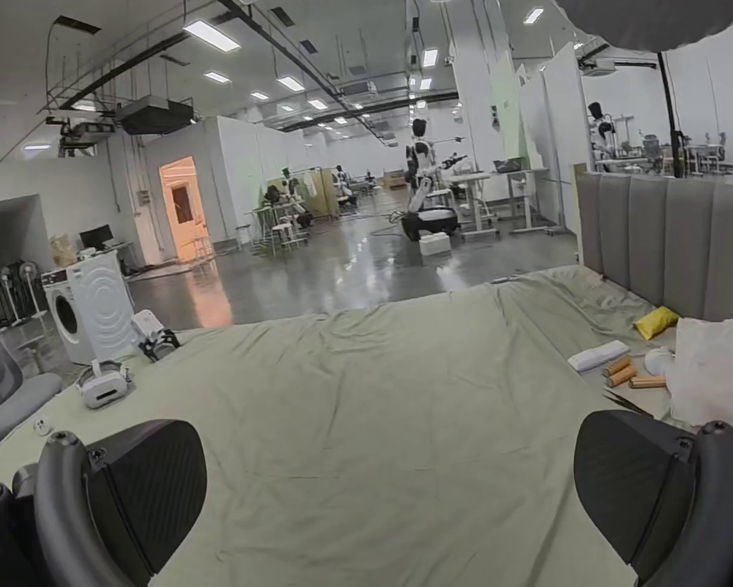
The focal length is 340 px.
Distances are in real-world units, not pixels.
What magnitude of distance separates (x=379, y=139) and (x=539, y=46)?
169.08 inches

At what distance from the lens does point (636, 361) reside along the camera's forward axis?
0.58 m

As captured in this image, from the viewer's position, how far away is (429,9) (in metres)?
5.12

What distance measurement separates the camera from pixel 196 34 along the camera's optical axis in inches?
132.62

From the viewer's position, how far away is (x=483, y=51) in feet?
15.92

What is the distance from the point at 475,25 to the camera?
4.72 m

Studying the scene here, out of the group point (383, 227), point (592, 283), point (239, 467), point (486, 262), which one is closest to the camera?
point (239, 467)

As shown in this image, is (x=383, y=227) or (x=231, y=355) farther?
(x=383, y=227)

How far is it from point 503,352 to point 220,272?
16.614 feet

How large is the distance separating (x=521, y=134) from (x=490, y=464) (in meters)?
3.87

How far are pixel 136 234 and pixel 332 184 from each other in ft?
14.74

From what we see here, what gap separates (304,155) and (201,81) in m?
3.08

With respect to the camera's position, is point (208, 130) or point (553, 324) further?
point (208, 130)

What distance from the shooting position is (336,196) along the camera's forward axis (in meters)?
7.00

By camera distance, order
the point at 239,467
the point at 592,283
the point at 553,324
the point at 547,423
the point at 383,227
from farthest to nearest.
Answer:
the point at 383,227 > the point at 592,283 > the point at 553,324 > the point at 239,467 > the point at 547,423

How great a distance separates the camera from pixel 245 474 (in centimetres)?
57.9

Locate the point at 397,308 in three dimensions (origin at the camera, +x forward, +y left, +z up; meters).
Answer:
(1.198, -0.107, -0.054)

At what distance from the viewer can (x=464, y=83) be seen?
5.13 metres

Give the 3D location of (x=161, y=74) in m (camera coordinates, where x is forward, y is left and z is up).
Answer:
(5.640, 4.660, 4.568)

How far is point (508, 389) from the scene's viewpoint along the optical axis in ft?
2.16

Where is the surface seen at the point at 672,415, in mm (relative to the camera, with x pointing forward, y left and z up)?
(416, -520, -236)

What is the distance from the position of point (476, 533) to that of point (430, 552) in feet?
0.22

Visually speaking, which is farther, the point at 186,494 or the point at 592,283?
the point at 592,283
